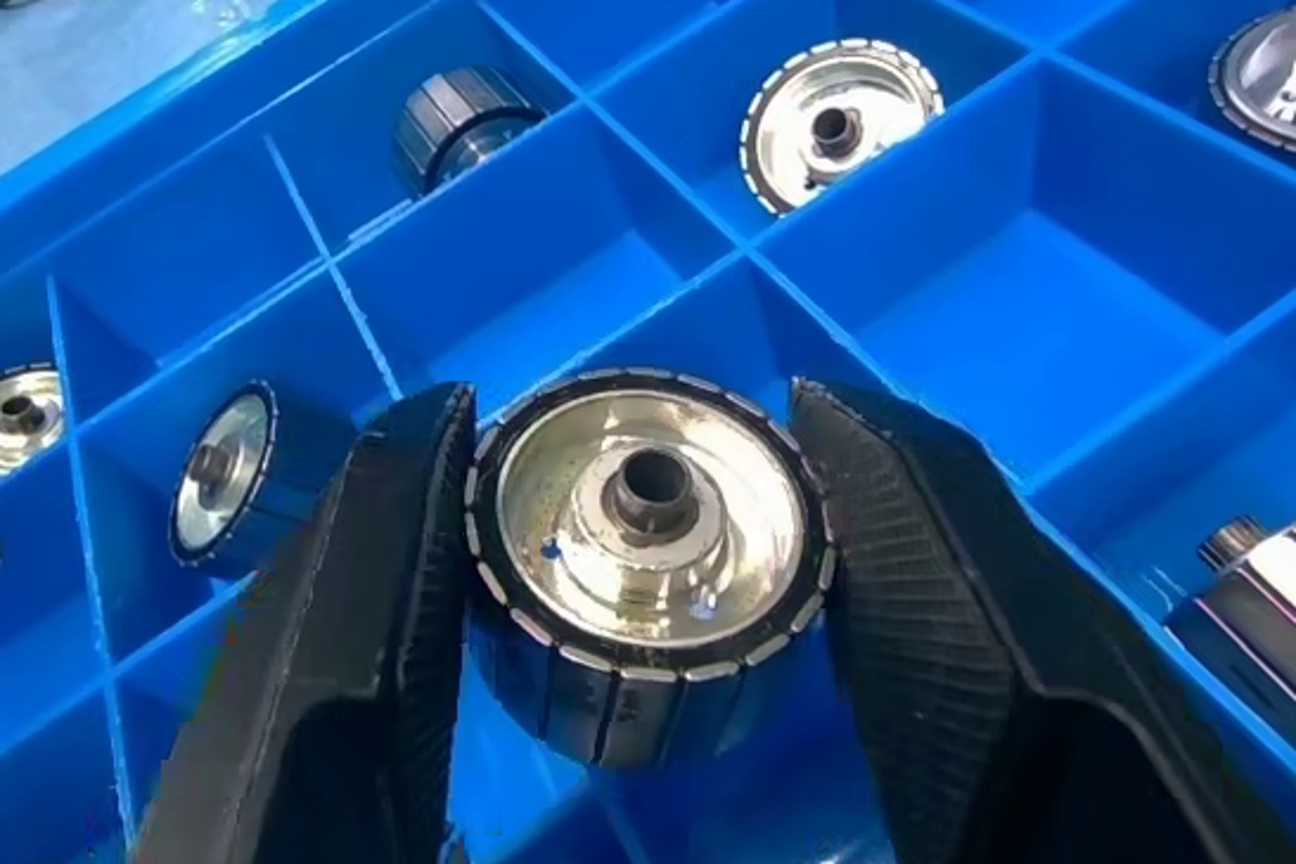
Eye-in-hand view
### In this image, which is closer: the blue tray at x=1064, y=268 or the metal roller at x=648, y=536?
metal roller

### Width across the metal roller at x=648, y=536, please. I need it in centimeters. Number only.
3.2

